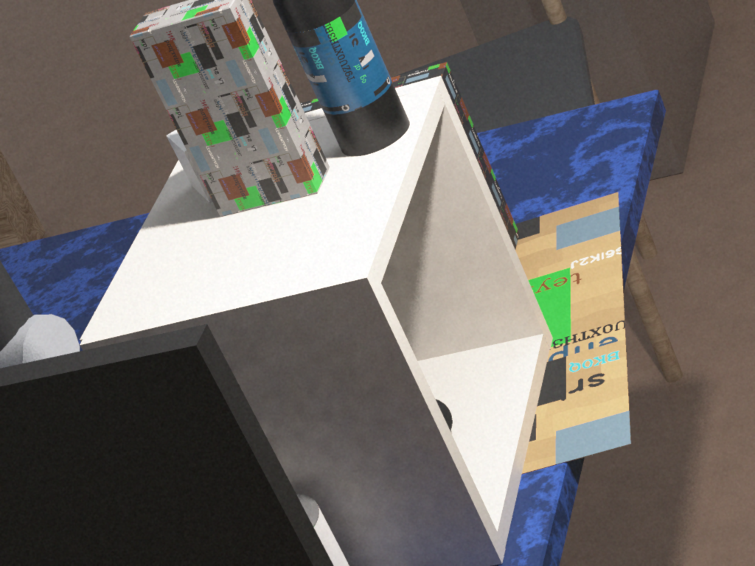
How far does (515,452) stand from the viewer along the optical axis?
64.83 inches

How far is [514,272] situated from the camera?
175.1 centimetres

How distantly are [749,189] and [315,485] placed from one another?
2060mm

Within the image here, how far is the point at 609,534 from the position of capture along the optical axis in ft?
9.30

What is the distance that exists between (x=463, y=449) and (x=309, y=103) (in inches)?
16.79

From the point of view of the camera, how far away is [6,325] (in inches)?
75.54

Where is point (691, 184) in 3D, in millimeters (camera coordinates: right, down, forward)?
(553, -173, 3564)

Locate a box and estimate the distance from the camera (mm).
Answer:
(231, 103), 1551 mm

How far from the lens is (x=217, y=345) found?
1121 millimetres

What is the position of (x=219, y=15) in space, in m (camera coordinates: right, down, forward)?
(-0.118, -0.199, 1.509)

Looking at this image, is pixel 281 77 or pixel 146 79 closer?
pixel 281 77

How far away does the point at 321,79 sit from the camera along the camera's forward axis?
1577 mm

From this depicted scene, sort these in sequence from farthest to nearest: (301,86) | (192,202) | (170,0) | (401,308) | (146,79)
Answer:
(170,0) → (146,79) → (301,86) → (401,308) → (192,202)

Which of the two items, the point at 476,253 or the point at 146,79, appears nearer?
the point at 476,253

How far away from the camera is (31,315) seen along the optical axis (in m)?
1.95

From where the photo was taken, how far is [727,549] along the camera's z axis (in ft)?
8.89

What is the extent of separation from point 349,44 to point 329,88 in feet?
0.13

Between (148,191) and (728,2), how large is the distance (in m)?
1.33
